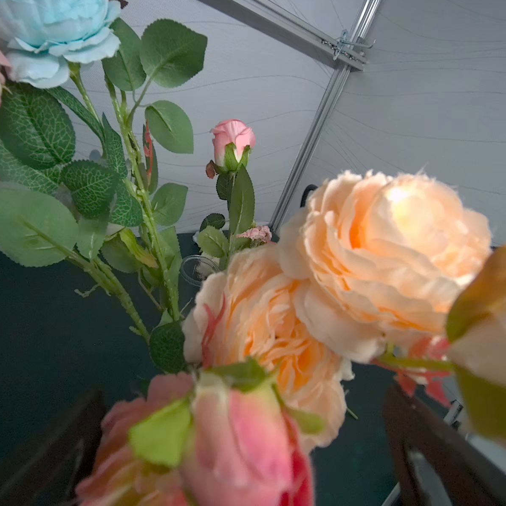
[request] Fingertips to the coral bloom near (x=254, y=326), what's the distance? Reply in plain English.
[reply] The gap between the jaw tips and the coral bloom near (x=254, y=326) is about 1.0 inches.
